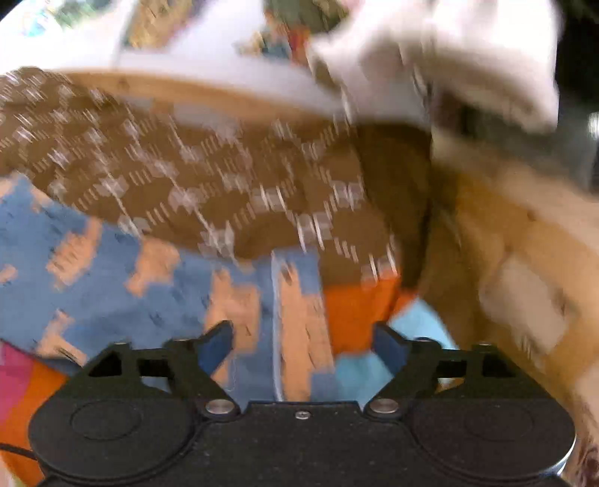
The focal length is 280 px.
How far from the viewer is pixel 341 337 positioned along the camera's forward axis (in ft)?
0.611

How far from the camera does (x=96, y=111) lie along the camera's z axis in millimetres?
367

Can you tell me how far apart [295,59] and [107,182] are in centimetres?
47.0

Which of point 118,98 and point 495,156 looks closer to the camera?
point 495,156

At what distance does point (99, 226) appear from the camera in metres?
0.225

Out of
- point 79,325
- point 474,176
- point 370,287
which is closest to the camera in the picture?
point 79,325

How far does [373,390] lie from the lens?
0.141m

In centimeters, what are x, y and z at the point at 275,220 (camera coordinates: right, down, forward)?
(-2.8, -3.8, 27.3)

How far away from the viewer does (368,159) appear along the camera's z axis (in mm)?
378

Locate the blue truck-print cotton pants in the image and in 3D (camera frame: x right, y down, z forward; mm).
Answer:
(112, 285), at (-161, 23, 195)

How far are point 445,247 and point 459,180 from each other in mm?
220

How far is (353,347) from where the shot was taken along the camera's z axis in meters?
0.176

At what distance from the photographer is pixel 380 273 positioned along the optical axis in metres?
0.221

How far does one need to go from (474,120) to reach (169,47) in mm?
644

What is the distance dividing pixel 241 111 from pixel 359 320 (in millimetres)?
469

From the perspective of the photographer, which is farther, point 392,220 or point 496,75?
point 392,220

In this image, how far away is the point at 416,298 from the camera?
0.188 meters

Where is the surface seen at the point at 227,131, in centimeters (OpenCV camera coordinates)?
(-13.2, -22.0, 43.8)
